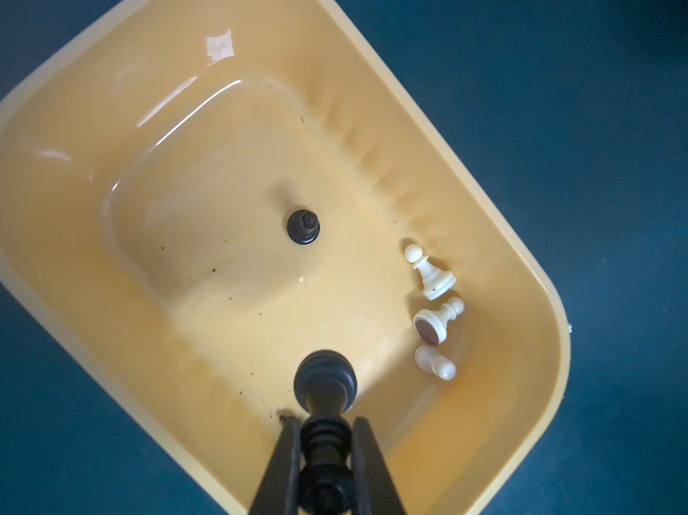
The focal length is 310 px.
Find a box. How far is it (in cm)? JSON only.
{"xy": [220, 143], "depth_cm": 17.8}
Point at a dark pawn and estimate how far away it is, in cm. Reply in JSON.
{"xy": [304, 227], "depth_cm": 18.0}
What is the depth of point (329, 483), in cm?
7.7
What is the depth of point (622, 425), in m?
0.227
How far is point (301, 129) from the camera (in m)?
0.185
